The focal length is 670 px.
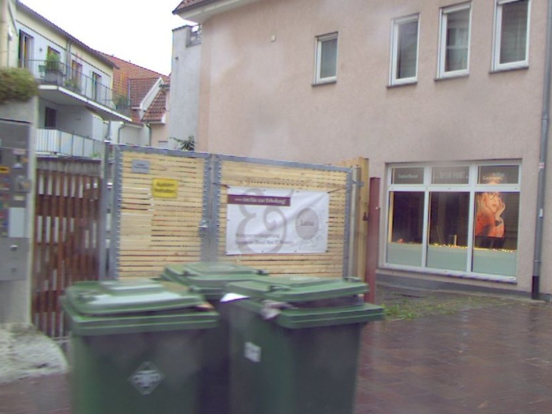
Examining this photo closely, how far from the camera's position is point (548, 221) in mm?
10851

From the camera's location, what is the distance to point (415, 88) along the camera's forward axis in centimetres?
1286

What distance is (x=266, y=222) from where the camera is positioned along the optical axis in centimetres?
797

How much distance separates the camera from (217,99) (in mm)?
17578

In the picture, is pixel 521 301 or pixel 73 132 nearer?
pixel 521 301

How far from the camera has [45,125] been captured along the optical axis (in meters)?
29.0

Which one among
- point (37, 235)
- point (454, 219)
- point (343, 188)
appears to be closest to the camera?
point (37, 235)

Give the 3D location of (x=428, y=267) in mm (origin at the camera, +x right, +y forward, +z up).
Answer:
(2862, 12471, -1092)

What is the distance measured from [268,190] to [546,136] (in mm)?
5465

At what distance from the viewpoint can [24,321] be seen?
5632mm

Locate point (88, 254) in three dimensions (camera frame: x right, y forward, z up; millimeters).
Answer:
(-1870, 6665, -453)

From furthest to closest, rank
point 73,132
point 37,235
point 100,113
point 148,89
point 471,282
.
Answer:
point 148,89, point 100,113, point 73,132, point 471,282, point 37,235

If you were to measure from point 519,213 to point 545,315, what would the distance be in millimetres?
1667

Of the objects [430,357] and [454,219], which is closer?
[430,357]

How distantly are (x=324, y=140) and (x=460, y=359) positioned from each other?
533cm

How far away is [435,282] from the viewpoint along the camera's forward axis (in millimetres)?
12316

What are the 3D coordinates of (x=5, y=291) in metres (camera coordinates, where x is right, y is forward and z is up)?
(-2.23, 5.50, -0.66)

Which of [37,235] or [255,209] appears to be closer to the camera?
[37,235]

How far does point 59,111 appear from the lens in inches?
1314

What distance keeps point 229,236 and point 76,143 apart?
84.3ft

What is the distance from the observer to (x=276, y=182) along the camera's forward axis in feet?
26.4

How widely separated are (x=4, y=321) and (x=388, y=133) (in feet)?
30.5

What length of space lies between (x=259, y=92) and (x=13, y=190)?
11459 mm
